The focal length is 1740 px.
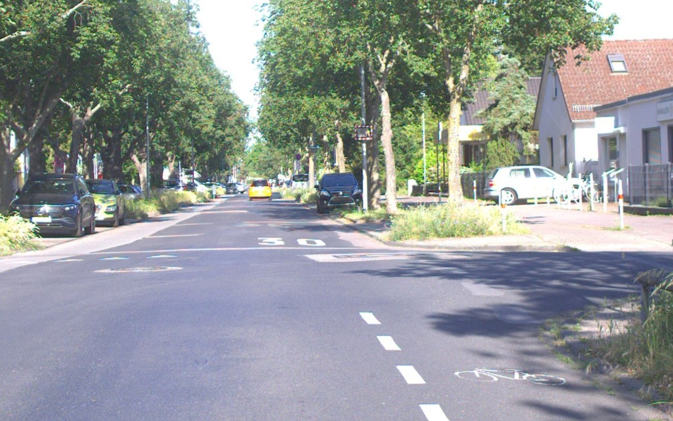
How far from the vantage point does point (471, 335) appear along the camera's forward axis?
14.9 meters

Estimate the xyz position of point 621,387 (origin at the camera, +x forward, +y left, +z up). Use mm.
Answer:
(12000, -1947, -1202)

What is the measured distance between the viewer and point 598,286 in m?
19.7

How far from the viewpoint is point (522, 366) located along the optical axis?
43.2 feet

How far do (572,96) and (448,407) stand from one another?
203 ft

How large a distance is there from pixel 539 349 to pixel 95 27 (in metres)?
35.3

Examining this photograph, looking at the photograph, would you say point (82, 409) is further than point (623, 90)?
No

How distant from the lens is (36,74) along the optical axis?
175ft

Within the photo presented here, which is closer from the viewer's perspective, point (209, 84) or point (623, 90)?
point (623, 90)

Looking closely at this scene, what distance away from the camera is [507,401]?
11.0 meters

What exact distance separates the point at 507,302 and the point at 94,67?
37569 millimetres

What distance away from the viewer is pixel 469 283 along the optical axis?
19.7m

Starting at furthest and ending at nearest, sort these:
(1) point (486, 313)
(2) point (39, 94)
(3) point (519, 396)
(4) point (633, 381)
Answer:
1. (2) point (39, 94)
2. (1) point (486, 313)
3. (4) point (633, 381)
4. (3) point (519, 396)

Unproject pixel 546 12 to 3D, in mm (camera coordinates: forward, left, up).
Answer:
(34129, -4103, 3839)

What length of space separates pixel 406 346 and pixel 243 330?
174 centimetres

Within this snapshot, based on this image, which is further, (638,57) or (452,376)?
(638,57)

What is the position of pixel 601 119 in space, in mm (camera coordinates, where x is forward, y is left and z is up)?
(68083, -10299, 3506)

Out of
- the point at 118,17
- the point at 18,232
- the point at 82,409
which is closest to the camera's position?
the point at 82,409

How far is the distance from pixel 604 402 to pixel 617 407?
0.66 feet

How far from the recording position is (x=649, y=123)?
58047 mm

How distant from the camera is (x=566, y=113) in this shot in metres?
74.0

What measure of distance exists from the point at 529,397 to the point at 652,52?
61.8 metres

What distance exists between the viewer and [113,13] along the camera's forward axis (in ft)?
157
